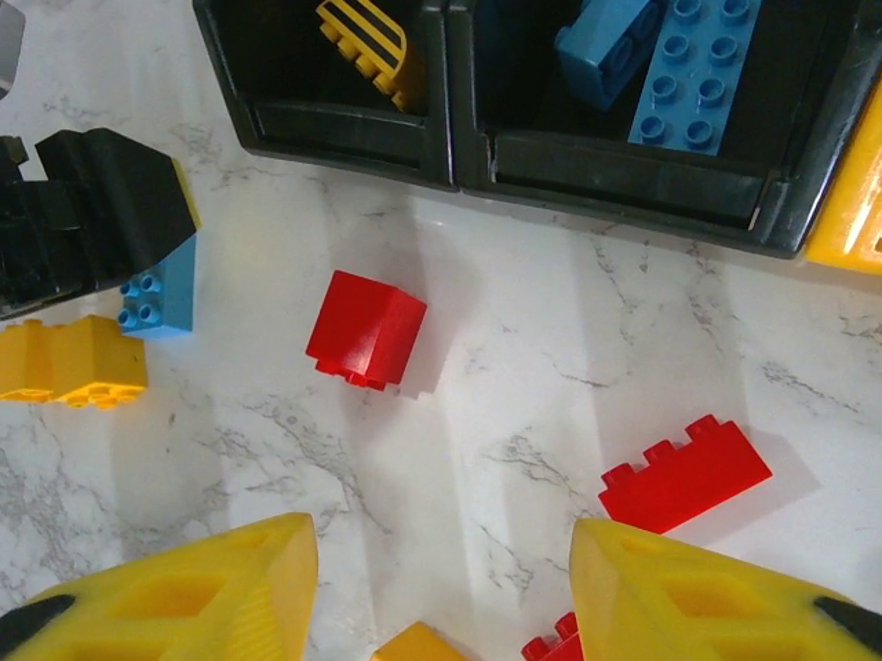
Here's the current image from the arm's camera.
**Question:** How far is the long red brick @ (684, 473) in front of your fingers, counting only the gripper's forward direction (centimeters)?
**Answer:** 6.4 cm.

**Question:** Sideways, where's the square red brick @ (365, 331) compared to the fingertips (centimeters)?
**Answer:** 3.2 cm left.

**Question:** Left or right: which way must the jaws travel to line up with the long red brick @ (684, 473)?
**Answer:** Right.

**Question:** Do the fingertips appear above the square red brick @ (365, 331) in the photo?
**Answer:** No.

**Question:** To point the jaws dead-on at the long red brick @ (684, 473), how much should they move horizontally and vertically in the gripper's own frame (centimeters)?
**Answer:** 7.4 cm right and 3.6 cm down.

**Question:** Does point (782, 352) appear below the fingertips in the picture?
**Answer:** No.

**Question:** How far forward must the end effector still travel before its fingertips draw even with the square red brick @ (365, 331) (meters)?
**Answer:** 0.129 m.

